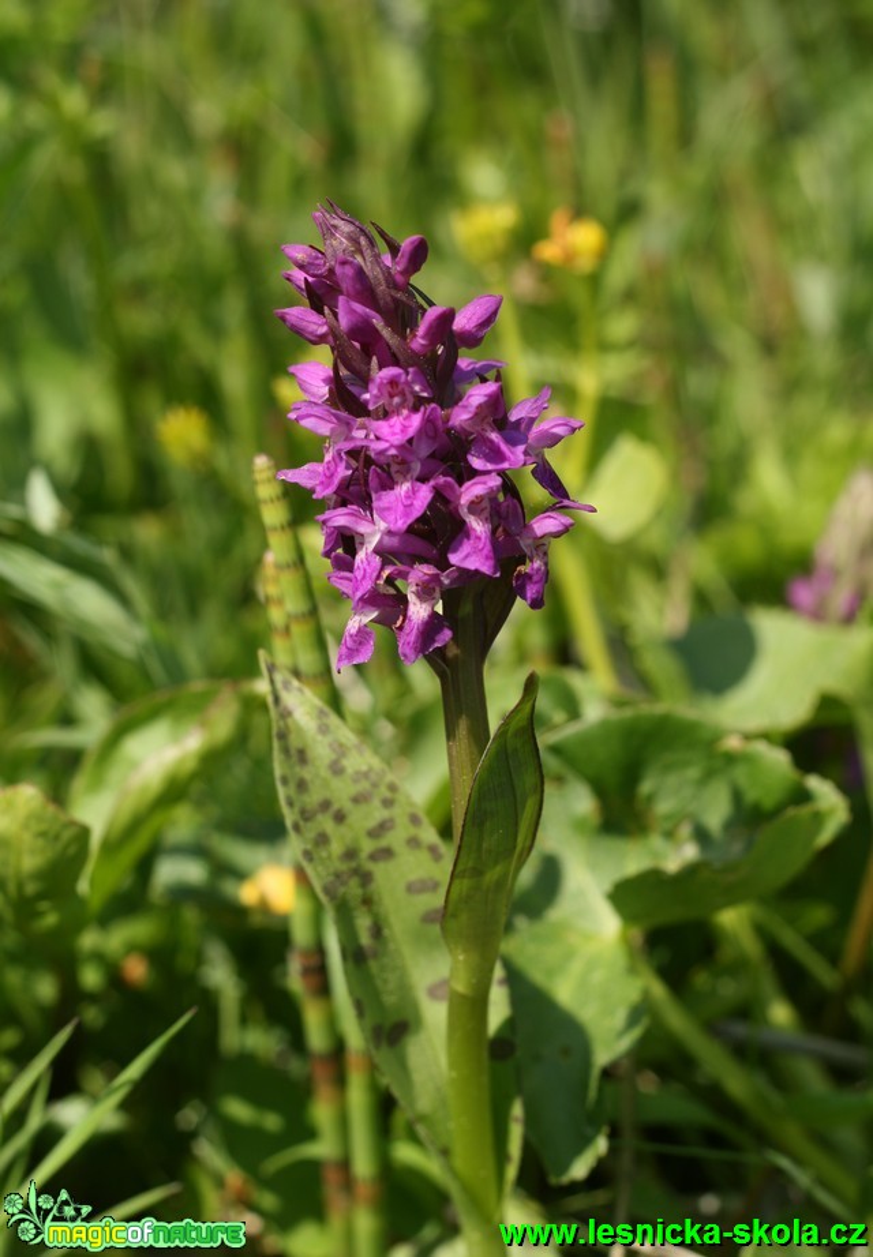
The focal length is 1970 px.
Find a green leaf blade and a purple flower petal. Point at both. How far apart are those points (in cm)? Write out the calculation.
Green leaf blade: at (494, 845), depth: about 27.8 cm
Purple flower petal: at (422, 615), depth: about 27.1 cm
Offset across the image: about 3.4 cm
Depth offset = 27.8 - 27.1 = 0.7 cm
Straight-line distance = sqrt(offset across the image^2 + depth offset^2) = sqrt(3.4^2 + 0.7^2) = 3.5 cm
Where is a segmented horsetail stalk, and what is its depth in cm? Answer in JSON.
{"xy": [303, 923], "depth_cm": 34.2}
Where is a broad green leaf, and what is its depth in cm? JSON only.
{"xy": [378, 904], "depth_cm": 31.0}
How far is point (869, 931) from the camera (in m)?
0.396
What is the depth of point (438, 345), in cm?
27.1
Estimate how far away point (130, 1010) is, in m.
0.407
